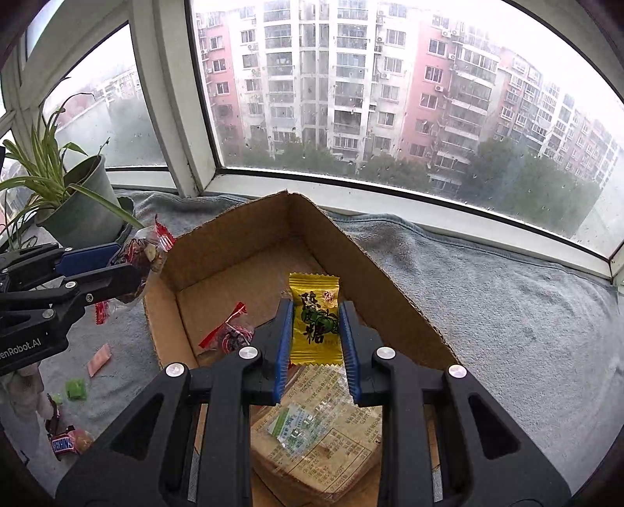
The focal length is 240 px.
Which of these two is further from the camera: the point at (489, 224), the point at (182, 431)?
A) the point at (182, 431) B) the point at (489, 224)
B
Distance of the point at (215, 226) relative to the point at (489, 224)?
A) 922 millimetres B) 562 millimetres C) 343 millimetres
C
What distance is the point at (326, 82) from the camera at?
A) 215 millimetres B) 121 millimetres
A
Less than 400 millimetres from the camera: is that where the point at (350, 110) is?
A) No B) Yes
B
